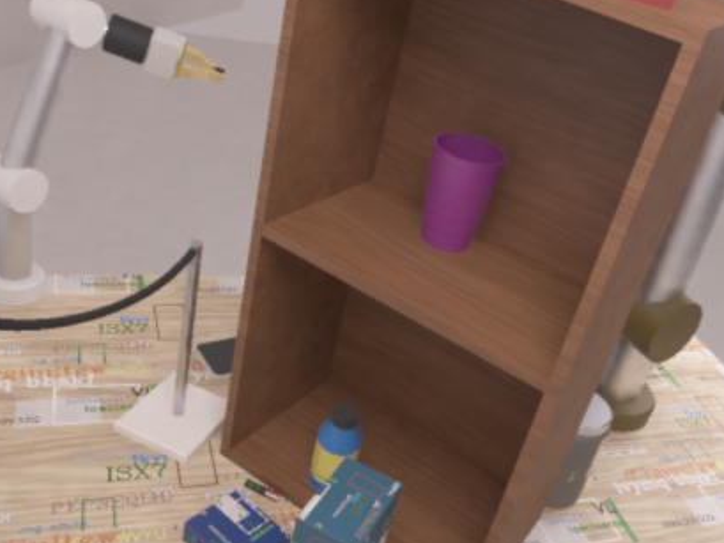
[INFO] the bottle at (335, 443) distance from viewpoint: 36.2 inches.
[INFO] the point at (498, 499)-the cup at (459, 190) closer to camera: The cup at (459, 190).
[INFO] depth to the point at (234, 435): 38.7 inches.
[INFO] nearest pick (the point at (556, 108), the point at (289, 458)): The point at (556, 108).
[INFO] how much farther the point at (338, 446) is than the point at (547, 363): 8.1 inches.
